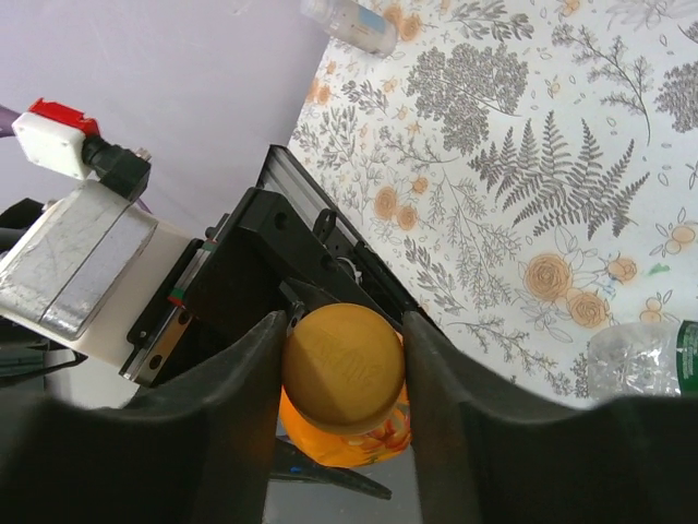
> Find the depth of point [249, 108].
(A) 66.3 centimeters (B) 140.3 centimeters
(A)
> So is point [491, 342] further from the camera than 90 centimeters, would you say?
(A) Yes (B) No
(B)
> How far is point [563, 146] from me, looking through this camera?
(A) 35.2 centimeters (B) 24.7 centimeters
(A)
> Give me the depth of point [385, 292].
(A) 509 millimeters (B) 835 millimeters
(A)
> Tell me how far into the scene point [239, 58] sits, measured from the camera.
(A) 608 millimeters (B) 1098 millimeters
(A)
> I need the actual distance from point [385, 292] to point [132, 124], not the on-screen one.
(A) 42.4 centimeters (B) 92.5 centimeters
(A)
